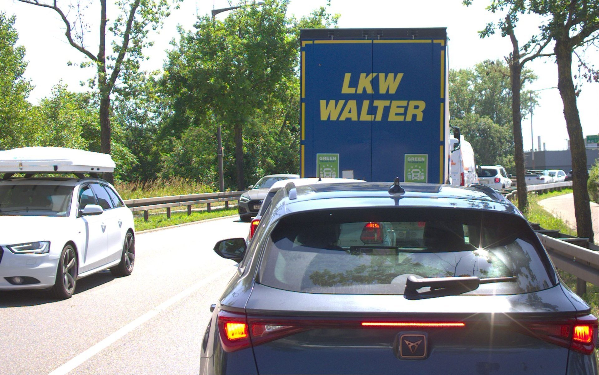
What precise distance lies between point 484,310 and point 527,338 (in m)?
0.24

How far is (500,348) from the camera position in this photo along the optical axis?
391 centimetres

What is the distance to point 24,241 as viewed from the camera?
12.7m

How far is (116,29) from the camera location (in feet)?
93.8

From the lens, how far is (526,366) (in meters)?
3.93

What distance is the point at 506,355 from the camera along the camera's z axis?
3911 mm

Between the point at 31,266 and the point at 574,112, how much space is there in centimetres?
789

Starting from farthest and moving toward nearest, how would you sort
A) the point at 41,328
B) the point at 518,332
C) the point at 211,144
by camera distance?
the point at 211,144, the point at 41,328, the point at 518,332

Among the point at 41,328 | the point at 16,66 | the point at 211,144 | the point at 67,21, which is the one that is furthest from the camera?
the point at 211,144

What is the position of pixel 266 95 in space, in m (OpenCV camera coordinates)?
(-1.16, -3.27, 39.98)

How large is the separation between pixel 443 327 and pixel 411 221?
0.54m

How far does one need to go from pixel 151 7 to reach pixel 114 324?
1894cm

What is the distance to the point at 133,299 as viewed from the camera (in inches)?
495

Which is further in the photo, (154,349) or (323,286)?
(154,349)

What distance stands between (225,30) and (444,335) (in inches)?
1405

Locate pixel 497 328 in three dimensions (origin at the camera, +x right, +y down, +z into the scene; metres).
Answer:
(0.71, 0.51, 3.81)

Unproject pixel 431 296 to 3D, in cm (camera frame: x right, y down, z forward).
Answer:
(49, 41, 395)

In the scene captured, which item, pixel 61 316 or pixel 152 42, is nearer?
pixel 61 316

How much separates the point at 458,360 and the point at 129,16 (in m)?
24.5

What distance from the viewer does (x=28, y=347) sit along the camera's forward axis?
918 cm

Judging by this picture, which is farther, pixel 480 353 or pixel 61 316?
pixel 61 316

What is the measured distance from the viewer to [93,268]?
1339 centimetres

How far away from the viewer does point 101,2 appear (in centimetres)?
2768
